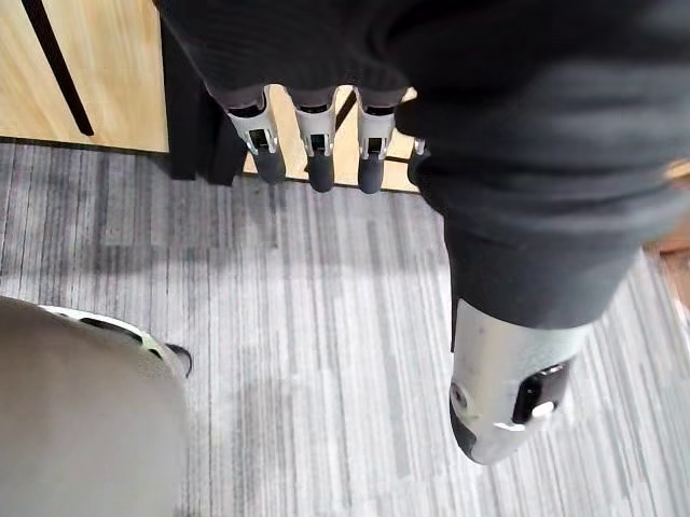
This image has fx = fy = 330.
Relative to the camera, the spot at pixel (353, 294) sits at a depth of 27.2 in.
As far as I can tell, the spot at pixel (254, 255) is 24.8 in from the camera.
The spot at pixel (285, 400) is at a depth of 23.1 in.
